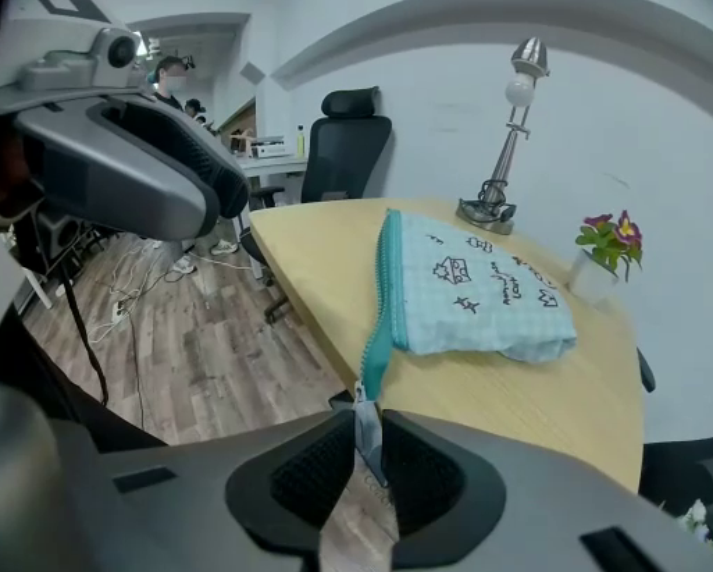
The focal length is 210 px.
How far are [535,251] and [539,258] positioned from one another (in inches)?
1.66

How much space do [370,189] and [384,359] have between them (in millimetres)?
1199

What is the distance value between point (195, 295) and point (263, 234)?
4.720ft

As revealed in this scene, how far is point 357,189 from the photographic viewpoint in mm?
1007

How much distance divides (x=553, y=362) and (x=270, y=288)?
1.486m

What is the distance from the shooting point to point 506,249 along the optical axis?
0.357 metres

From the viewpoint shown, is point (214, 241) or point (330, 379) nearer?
point (330, 379)

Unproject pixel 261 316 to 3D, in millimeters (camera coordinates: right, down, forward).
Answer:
(-566, 175, 1192)

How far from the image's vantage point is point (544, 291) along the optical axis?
0.125 meters

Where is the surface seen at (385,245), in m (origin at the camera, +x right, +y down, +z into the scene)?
(0.024, -0.033, 0.169)

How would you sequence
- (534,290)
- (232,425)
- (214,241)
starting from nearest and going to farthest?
1. (534,290)
2. (232,425)
3. (214,241)

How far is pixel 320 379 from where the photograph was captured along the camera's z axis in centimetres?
90.0

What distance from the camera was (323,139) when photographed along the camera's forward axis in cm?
108.6

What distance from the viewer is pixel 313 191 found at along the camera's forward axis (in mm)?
1153

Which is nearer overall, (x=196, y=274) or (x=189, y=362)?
(x=189, y=362)

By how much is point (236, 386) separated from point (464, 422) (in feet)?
3.359

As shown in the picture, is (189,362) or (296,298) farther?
(189,362)

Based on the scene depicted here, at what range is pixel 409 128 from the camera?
0.827 metres

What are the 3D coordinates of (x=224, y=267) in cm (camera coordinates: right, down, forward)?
(-108.5, -16.4, 158.9)

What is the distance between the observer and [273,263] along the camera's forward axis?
246mm

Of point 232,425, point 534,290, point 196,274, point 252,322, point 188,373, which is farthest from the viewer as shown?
point 196,274

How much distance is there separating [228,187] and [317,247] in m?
0.177

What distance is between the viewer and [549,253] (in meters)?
0.394
